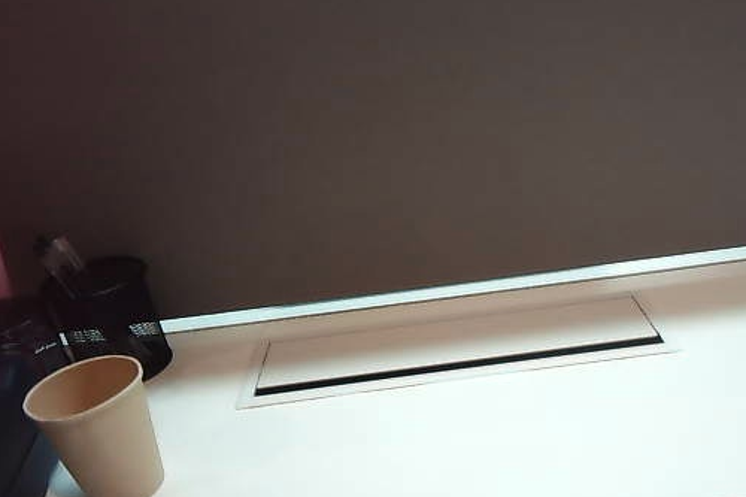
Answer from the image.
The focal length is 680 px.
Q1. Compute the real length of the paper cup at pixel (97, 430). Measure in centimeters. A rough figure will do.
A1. Around 11 cm.

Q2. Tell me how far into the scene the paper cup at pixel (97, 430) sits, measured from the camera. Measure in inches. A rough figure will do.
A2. Around 18 in.

